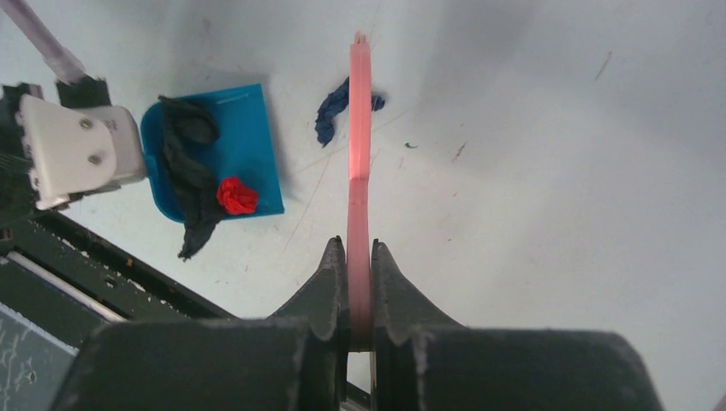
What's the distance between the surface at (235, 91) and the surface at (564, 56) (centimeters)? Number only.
30.8

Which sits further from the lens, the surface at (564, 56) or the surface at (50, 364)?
surface at (50, 364)

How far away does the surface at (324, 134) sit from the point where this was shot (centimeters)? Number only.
36.2

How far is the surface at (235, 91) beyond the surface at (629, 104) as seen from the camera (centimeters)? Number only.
5.0

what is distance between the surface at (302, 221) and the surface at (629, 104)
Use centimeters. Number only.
31.8

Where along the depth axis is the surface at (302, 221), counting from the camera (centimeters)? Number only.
38.0

